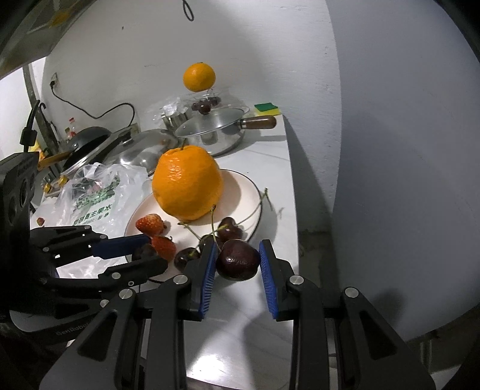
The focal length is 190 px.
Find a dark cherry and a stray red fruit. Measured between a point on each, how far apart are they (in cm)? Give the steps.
Dark cherry: at (239, 260), depth: about 10.7 cm
Stray red fruit: at (150, 225), depth: about 21.5 cm
Offset in the image plane: about 11.2 cm
Depth offset = 21.5 - 10.7 = 10.8 cm
Straight-line distance = sqrt(offset in the image plane^2 + depth offset^2) = sqrt(11.2^2 + 10.8^2) = 15.6 cm
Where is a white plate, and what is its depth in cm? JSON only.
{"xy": [240, 196], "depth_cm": 25.0}
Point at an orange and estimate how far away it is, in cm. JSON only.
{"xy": [187, 183], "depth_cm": 19.1}
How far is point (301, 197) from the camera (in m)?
0.841
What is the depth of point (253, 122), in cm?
35.4
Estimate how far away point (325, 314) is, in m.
0.062
